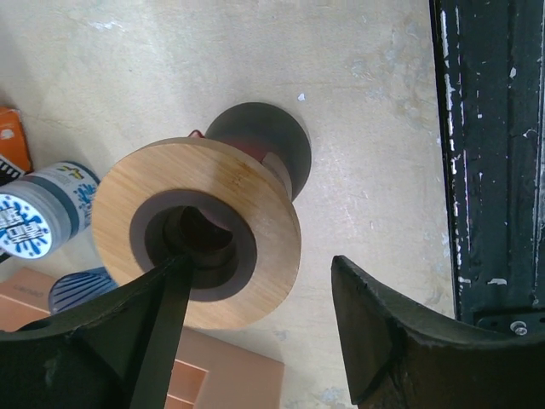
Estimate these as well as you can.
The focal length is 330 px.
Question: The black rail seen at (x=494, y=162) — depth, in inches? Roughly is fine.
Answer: 10

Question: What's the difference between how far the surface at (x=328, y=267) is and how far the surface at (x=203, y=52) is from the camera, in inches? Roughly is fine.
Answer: 3

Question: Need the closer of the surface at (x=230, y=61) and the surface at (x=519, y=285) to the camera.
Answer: surface at (x=230, y=61)

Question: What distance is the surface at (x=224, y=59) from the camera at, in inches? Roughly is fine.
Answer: 10

